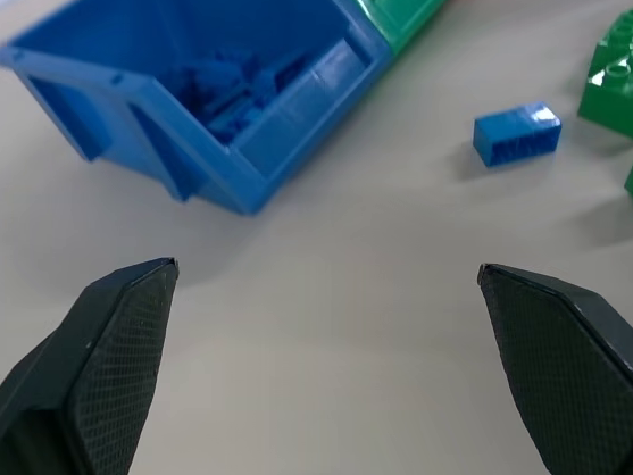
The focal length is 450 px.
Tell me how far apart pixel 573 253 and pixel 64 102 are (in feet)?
0.87

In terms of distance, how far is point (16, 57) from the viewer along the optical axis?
0.23 meters

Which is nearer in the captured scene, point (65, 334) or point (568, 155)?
point (65, 334)

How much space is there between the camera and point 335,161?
239 mm

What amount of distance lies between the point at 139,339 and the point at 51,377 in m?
0.02

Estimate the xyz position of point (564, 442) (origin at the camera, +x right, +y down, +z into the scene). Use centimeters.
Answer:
(4.0, 3.3, 7.2)

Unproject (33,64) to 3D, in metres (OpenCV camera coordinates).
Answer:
(-0.141, -0.087, 0.217)

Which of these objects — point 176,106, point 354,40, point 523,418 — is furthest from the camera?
point 354,40

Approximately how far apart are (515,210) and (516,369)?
12.2 cm

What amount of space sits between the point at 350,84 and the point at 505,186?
0.285 ft

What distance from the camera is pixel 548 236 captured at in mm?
182

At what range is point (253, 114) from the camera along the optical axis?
236mm

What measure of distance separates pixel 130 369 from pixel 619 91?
8.84 inches

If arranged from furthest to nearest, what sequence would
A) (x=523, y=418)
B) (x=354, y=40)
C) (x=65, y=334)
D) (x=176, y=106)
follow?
(x=354, y=40) > (x=176, y=106) > (x=523, y=418) > (x=65, y=334)

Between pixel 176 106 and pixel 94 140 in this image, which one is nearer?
pixel 176 106

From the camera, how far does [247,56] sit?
0.27 m

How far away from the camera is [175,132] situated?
0.18 metres

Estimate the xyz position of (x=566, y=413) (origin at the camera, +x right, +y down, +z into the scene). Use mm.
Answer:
(40, 28, 72)

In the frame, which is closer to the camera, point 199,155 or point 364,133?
point 199,155

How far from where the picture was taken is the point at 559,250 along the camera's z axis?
17.6cm

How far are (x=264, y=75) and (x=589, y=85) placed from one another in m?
0.16

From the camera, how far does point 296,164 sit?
0.20 m

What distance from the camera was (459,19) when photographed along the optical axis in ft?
1.00
